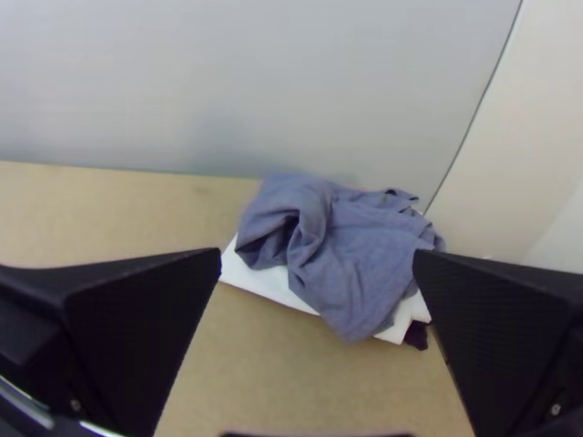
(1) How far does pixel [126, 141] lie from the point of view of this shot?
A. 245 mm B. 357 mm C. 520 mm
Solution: C
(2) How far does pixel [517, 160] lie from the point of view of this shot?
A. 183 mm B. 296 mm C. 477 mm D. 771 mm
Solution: D
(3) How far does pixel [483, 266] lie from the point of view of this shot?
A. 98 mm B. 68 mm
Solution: B
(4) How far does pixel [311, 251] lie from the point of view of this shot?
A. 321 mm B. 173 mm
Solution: A
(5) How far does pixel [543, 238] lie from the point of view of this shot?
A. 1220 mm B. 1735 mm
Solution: A
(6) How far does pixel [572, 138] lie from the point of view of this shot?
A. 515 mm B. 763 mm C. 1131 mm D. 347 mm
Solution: B
